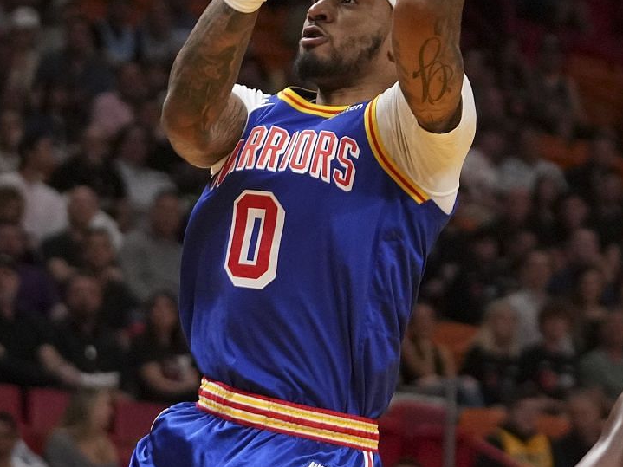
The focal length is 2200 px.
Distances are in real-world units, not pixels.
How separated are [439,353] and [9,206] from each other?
2743 millimetres

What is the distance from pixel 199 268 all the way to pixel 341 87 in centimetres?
62

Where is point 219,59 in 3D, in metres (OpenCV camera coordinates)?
(-0.22, -0.42, 5.33)

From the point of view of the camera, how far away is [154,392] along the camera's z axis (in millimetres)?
12336

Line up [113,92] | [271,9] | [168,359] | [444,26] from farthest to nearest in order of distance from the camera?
1. [271,9]
2. [113,92]
3. [168,359]
4. [444,26]

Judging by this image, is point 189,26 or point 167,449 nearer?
point 167,449

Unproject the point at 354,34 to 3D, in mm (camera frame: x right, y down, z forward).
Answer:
(109, -503, 5542)

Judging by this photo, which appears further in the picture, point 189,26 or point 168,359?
point 189,26

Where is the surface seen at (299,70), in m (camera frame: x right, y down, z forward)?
(-0.03, -0.41, 5.58)

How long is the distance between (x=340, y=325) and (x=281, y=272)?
0.19 m

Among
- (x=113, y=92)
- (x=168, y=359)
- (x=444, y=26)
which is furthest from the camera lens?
(x=113, y=92)

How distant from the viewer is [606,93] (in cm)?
1972

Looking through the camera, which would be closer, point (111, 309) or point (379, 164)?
point (379, 164)

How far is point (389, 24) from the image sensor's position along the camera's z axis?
5.59 meters

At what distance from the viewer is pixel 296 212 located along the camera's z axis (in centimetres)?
521

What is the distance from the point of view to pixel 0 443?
35.7 ft

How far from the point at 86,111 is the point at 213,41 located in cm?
951

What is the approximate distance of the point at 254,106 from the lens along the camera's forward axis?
18.1 feet

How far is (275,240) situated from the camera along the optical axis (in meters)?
5.20

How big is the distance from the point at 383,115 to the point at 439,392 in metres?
7.66

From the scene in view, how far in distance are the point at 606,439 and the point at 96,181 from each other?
33.7 ft

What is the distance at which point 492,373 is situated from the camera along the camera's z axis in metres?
13.3

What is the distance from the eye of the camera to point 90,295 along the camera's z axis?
12.4 m
